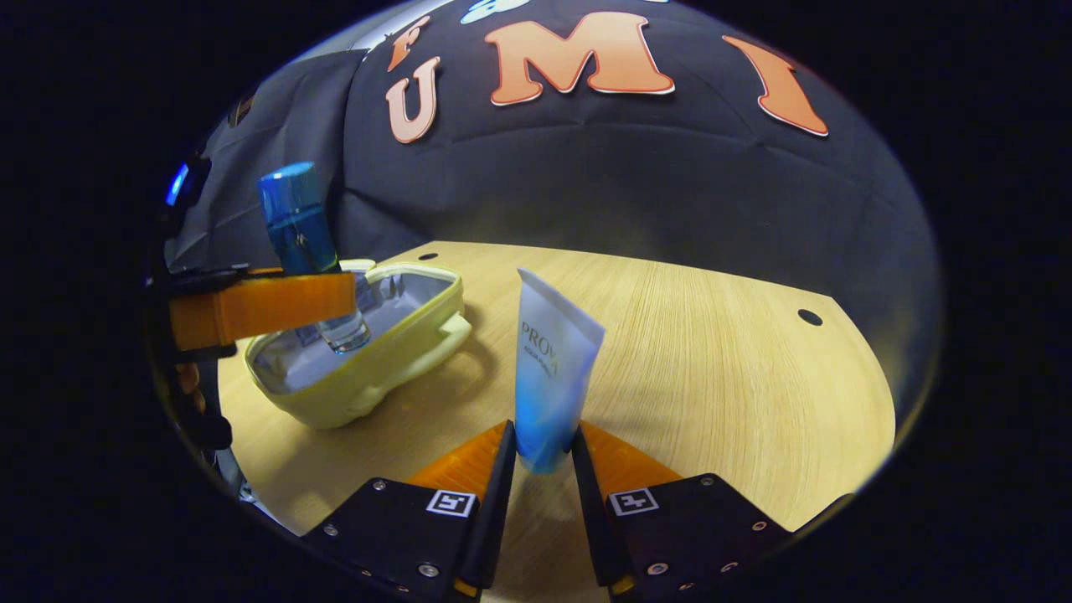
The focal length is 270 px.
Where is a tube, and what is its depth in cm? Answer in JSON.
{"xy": [559, 333], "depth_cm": 9.7}
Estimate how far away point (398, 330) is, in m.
0.215
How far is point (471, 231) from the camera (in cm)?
66.8
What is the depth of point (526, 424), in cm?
11.5
